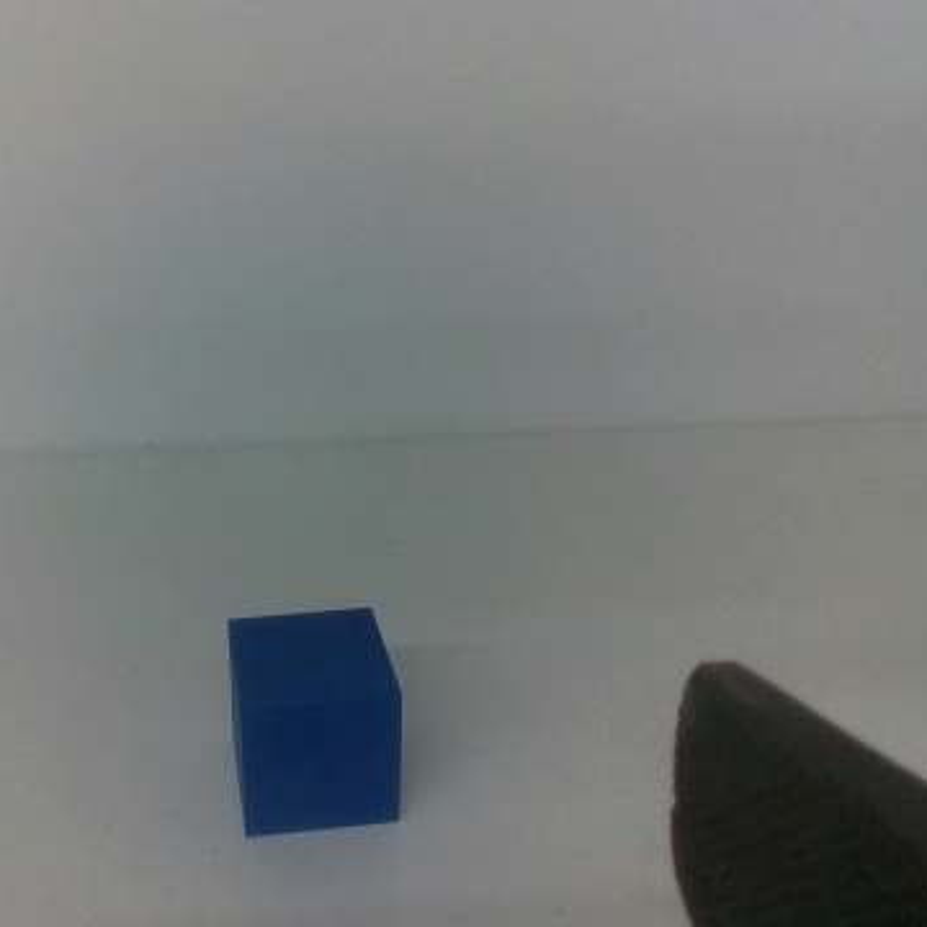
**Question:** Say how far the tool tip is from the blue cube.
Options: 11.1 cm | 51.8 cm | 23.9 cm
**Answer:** 23.9 cm

